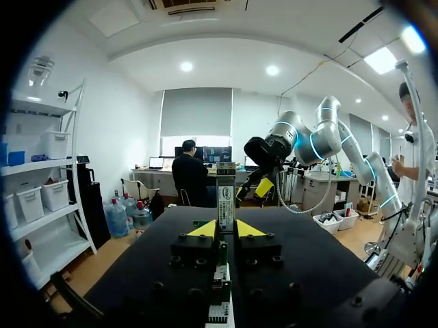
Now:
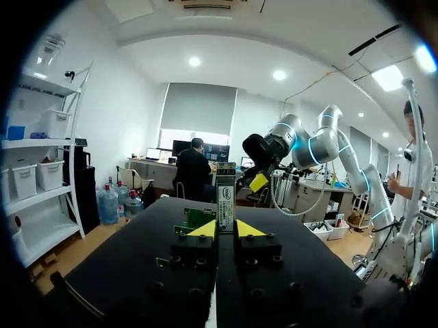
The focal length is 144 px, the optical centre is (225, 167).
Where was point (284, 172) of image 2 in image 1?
[288, 167]
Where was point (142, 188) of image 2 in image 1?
[149, 198]
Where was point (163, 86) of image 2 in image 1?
[159, 94]
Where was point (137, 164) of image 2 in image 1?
[141, 174]
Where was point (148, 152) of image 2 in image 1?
[151, 162]
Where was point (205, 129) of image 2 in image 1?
[206, 132]
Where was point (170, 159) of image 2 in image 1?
[172, 166]
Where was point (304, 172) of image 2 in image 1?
[309, 166]
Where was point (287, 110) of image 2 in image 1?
[285, 104]
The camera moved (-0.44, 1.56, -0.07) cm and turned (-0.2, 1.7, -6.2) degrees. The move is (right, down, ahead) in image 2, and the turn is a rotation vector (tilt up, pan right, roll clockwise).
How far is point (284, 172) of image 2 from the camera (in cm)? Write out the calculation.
In image 1: (288, 167)
Lens distortion: too large to triangulate
Depth ≈ 253.6 cm
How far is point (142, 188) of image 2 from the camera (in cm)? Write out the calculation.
In image 1: (149, 198)
Lens distortion: too large to triangulate
Depth ≈ 198.0 cm
